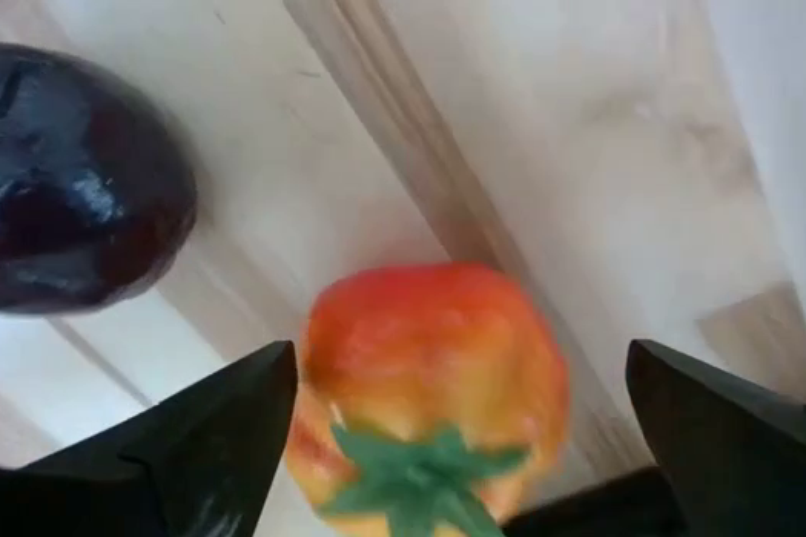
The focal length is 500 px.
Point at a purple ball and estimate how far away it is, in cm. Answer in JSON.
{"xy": [49, 177], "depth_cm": 9.8}
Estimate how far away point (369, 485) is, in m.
0.11
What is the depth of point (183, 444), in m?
0.06
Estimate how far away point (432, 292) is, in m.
0.12
